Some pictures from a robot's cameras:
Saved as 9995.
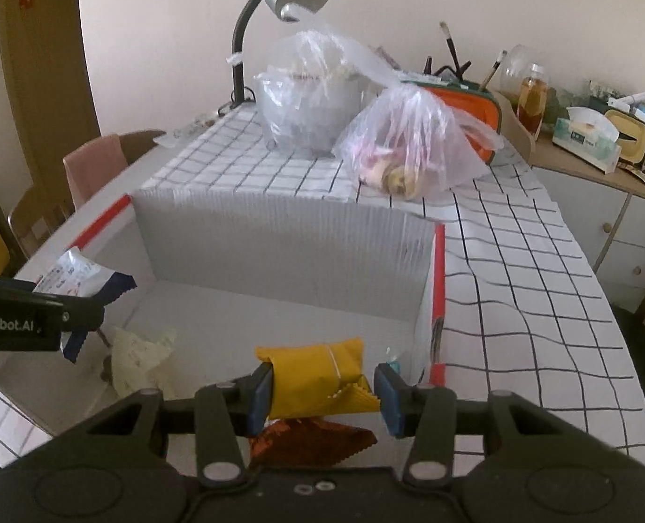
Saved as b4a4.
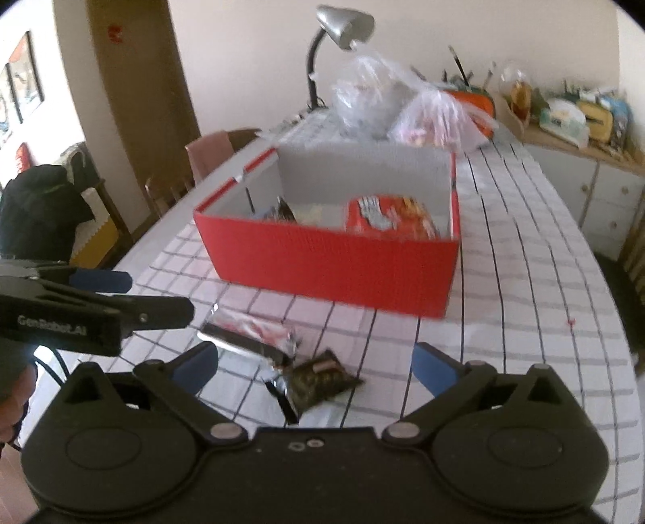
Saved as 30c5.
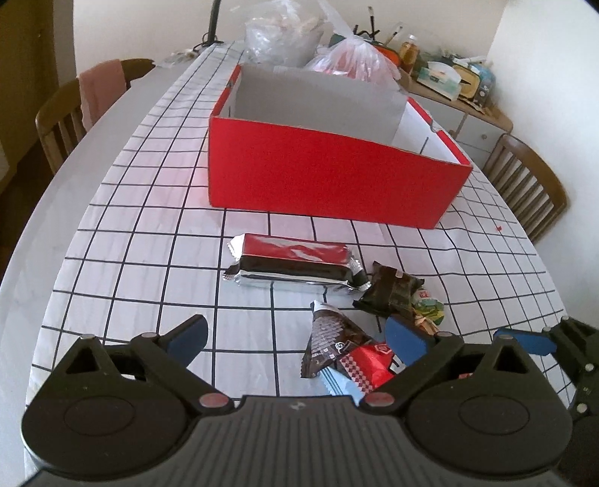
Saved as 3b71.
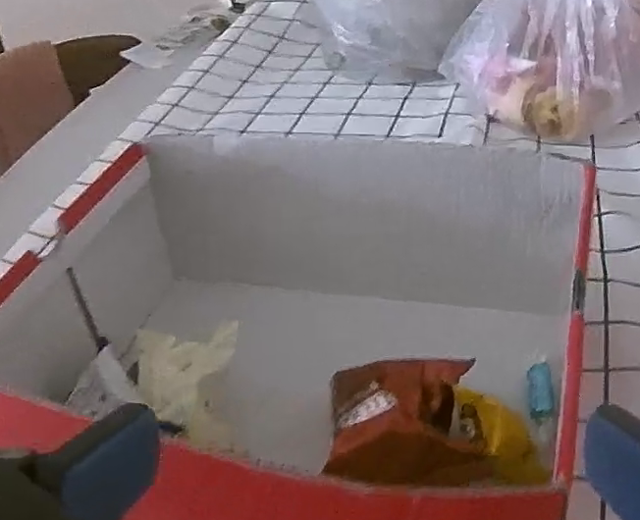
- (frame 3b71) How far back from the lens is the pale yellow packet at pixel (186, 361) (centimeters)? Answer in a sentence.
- The camera's distance to the pale yellow packet at pixel (186, 361) comes out to 35.4 cm.
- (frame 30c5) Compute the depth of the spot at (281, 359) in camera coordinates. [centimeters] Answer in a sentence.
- In camera coordinates, the spot at (281, 359) has a depth of 19.6 cm.
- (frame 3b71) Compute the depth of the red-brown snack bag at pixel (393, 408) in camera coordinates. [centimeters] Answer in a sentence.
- The camera sees the red-brown snack bag at pixel (393, 408) at a depth of 29.9 cm.
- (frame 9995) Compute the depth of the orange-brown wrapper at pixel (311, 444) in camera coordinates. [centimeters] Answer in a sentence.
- Relative to the camera, the orange-brown wrapper at pixel (311, 444) sits at a depth of 16.4 cm.
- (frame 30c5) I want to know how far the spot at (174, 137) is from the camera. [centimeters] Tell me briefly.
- The camera depth at the spot at (174, 137) is 35.9 cm.
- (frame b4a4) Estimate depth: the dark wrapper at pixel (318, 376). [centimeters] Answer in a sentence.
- The picture puts the dark wrapper at pixel (318, 376) at a depth of 22.4 cm.
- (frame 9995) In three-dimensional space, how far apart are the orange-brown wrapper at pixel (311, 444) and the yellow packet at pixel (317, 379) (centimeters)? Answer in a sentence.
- Measured point to point, the orange-brown wrapper at pixel (311, 444) and the yellow packet at pixel (317, 379) are 6.4 cm apart.
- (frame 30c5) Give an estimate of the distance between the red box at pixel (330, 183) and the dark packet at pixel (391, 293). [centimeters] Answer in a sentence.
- The distance of the red box at pixel (330, 183) from the dark packet at pixel (391, 293) is about 11.5 cm.
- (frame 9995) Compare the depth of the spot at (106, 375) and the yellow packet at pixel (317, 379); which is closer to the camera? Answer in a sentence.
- In the depth comparison of the spot at (106, 375) and the yellow packet at pixel (317, 379), the closer one is the yellow packet at pixel (317, 379).
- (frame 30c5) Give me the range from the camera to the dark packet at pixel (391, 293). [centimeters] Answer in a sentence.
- The z-distance from the camera to the dark packet at pixel (391, 293) is 21.7 cm.
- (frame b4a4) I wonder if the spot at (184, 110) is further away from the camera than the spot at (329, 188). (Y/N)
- Y.
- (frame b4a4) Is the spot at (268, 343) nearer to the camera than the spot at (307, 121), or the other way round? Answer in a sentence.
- In the depth comparison of the spot at (307, 121) and the spot at (268, 343), the closer one is the spot at (268, 343).
